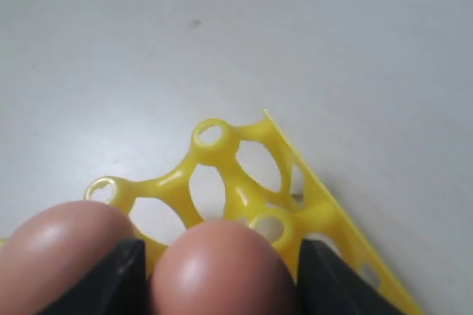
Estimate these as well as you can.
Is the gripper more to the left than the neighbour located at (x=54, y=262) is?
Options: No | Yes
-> No
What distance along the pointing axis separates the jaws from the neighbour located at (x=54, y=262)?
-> 0.011 meters.
